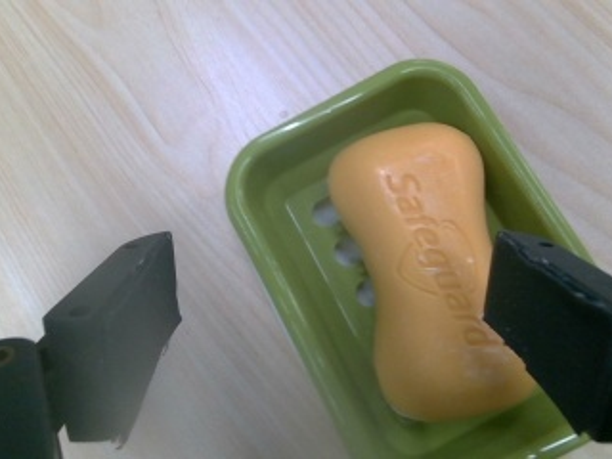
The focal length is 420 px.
The segment joining the soap at x=429, y=259 and point x=29, y=56 has a length of 20cm.
The Euclidean distance from point x=14, y=379 to point x=526, y=322 measures 9cm.
Of the soap at x=429, y=259 and point x=14, y=379, the one in front from the camera's view is point x=14, y=379.
The range from the camera to point x=393, y=94 is 15cm.
Of point x=29, y=56 and point x=475, y=410, the one nearer the lens is point x=475, y=410.
The actual distance between point x=475, y=410 and point x=393, y=94 is close to 11cm.
From where the picture was taken, point x=27, y=142 is about 19cm away.
